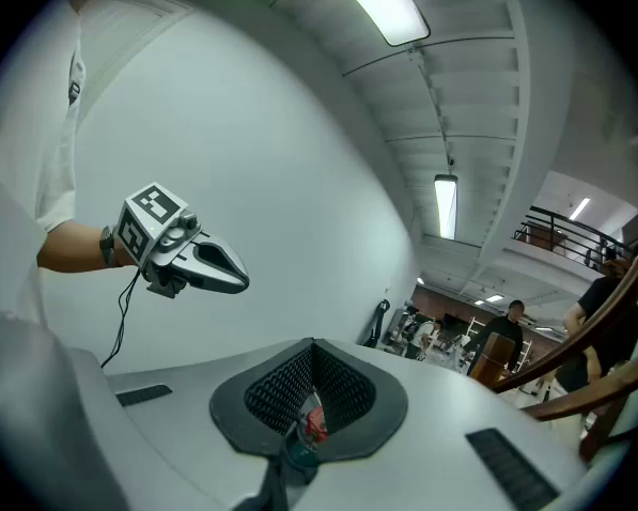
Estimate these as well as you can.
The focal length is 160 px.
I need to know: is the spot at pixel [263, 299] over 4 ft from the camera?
No.
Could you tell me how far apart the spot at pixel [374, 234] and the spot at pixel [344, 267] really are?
1.6 ft.
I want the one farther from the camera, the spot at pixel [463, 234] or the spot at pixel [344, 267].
The spot at pixel [463, 234].
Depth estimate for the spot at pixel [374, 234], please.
5.1 ft.
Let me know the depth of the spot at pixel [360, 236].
4.6 ft.
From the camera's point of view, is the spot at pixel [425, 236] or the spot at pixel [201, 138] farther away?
The spot at pixel [425, 236].
